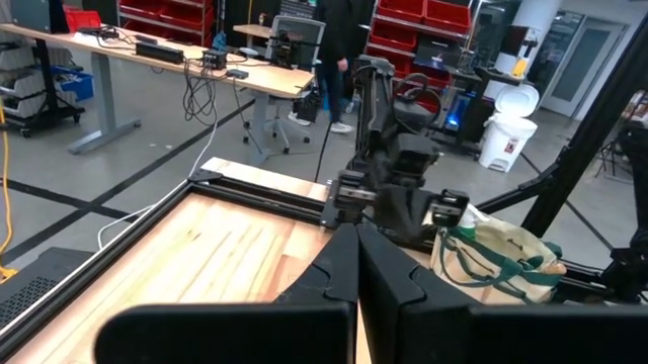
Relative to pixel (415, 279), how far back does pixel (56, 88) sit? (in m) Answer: 2.44 meters
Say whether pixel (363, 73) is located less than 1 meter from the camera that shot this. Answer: yes
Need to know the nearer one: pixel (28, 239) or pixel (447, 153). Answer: pixel (28, 239)
